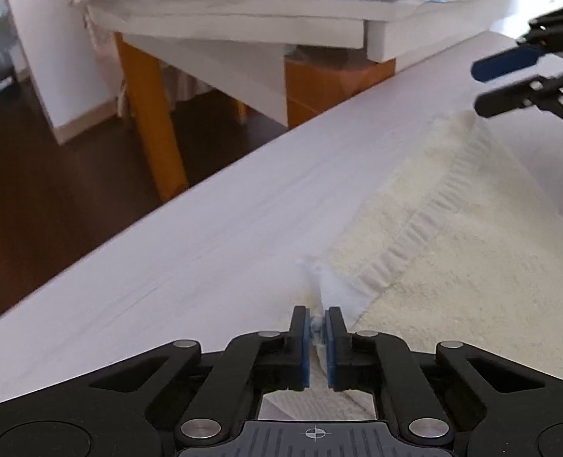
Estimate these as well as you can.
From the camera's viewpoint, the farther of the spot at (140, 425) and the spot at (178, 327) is the spot at (178, 327).
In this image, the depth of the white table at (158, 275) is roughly 8.6 in.
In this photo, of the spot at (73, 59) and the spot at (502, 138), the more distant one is the spot at (73, 59).
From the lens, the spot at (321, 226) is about 9.1 in away.
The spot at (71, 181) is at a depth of 54.6 in.
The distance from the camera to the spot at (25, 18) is 44.6 in.
